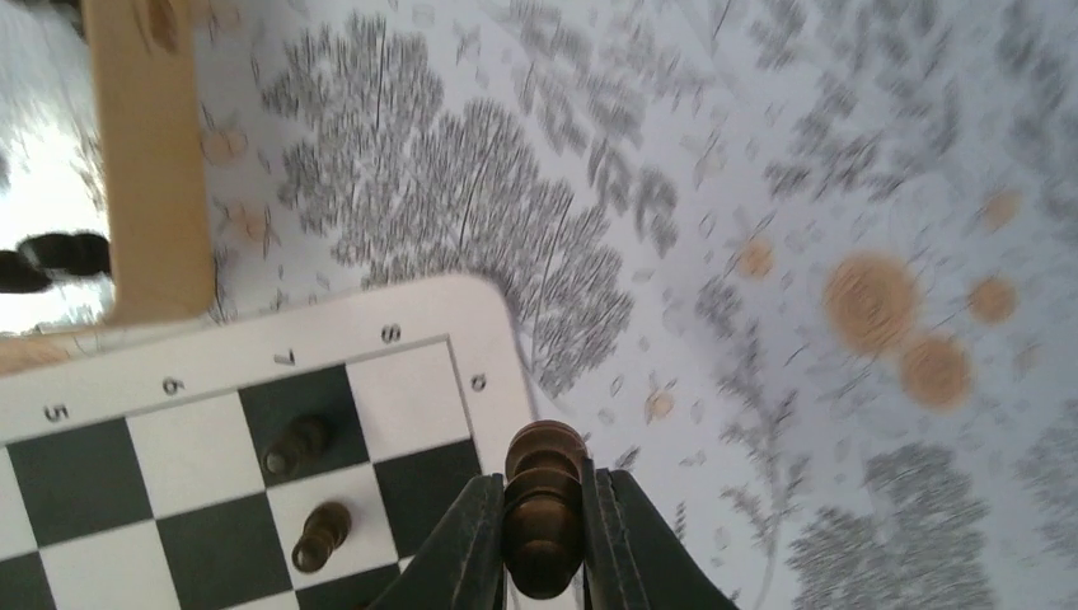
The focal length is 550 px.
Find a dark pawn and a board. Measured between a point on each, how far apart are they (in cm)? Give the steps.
Dark pawn: at (327, 526), depth ≈ 18.0 cm
Board: at (151, 521), depth ≈ 18.4 cm
Offset in the image plane ≈ 6.2 cm
Depth offset = 18.4 - 18.0 = 0.4 cm
Distance = sqrt(offset in the image plane^2 + depth offset^2) = sqrt(6.2^2 + 0.4^2) = 6.2 cm
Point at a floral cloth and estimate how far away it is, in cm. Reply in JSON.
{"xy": [750, 184], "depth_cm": 20.8}
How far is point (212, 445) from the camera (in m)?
0.186
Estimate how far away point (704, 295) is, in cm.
20.7
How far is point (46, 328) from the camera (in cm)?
17.8
